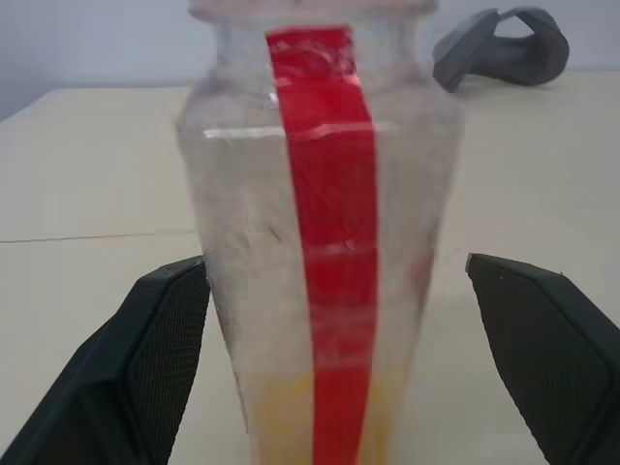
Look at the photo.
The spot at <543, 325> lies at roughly 7.0 centimetres from the camera.
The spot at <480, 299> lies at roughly 9.7 centimetres from the camera.
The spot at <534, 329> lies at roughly 7.3 centimetres from the camera.
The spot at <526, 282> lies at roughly 7.6 centimetres from the camera.
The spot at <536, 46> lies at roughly 47.4 centimetres from the camera.
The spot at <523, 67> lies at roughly 48.7 centimetres from the camera.
